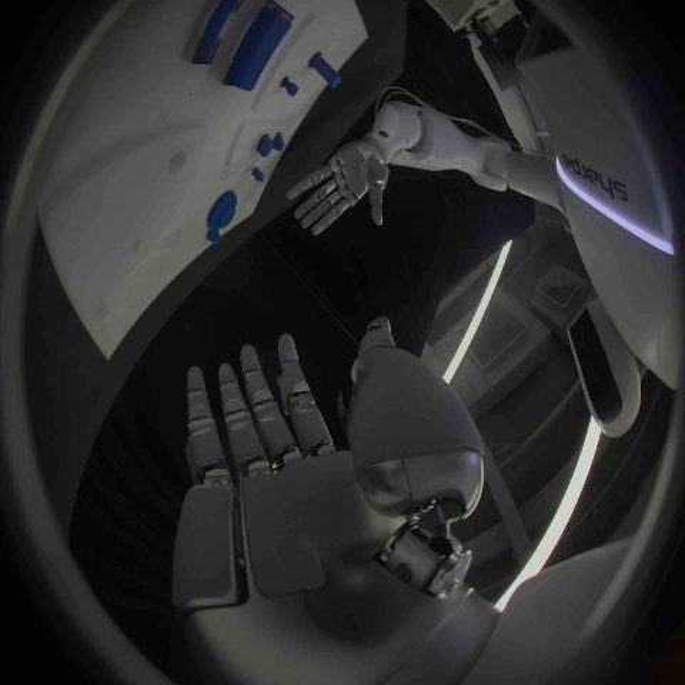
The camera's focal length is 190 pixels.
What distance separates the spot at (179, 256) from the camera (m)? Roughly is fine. 0.23
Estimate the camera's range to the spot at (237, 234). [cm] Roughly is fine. 43
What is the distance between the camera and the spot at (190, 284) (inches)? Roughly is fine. 13
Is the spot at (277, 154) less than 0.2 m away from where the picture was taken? No
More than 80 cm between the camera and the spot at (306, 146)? No
